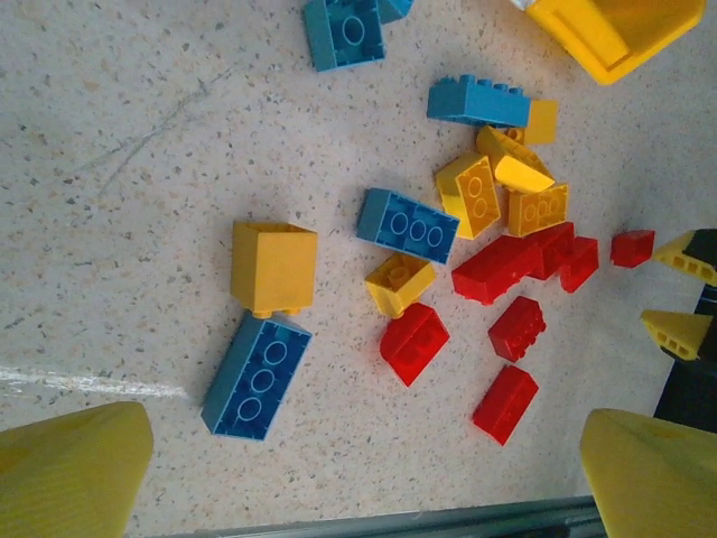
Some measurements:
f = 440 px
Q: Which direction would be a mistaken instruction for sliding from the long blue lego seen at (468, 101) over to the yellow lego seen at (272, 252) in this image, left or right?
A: right
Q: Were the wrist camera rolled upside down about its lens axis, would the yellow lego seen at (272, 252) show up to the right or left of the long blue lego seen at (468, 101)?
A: right
